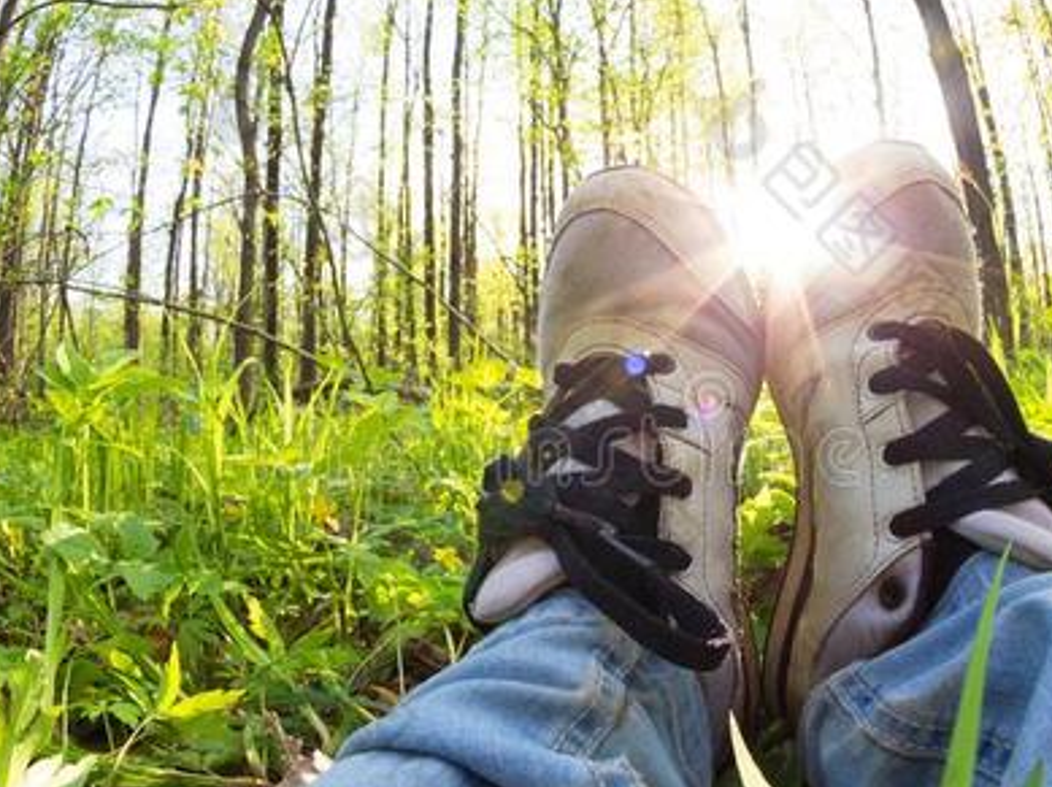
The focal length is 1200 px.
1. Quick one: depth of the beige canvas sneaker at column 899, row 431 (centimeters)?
60.1 cm
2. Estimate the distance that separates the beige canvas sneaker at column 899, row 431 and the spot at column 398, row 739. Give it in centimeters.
33.4 cm
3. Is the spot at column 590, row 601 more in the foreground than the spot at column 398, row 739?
no
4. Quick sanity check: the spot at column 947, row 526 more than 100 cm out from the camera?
no
